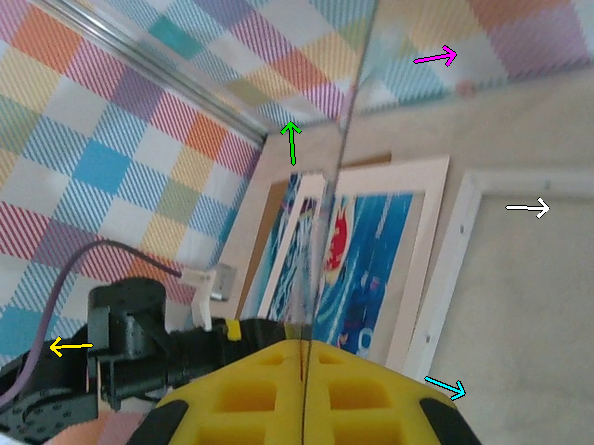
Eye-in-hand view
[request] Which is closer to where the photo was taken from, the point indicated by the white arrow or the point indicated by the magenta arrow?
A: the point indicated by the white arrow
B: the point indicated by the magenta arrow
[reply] A: the point indicated by the white arrow
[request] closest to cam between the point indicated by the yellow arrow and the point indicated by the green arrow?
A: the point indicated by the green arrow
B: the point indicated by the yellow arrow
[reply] B: the point indicated by the yellow arrow
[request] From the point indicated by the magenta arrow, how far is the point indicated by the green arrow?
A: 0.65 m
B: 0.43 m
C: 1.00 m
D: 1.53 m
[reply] B: 0.43 m
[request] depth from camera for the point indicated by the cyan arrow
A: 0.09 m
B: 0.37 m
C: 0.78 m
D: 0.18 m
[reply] B: 0.37 m
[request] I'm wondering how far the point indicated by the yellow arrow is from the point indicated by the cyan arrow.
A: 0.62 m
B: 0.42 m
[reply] B: 0.42 m
